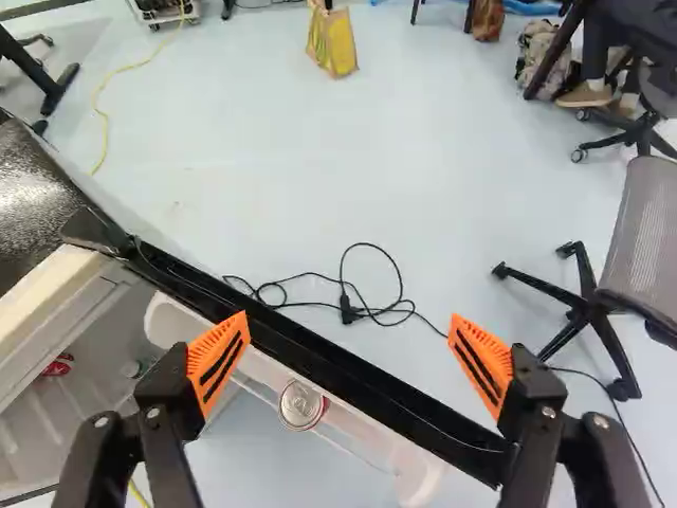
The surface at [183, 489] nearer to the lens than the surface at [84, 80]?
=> Yep.
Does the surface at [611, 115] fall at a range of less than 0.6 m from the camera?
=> Nope.
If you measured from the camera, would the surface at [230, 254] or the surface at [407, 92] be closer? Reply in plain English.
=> Checking the surface at [230, 254] against the surface at [407, 92], the one with less depth is the surface at [230, 254].
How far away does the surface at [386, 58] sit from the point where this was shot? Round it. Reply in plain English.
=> The depth of the surface at [386, 58] is 1.8 m.
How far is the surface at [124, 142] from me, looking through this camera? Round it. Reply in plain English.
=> The distance between the lens and the surface at [124, 142] is 1.5 m.
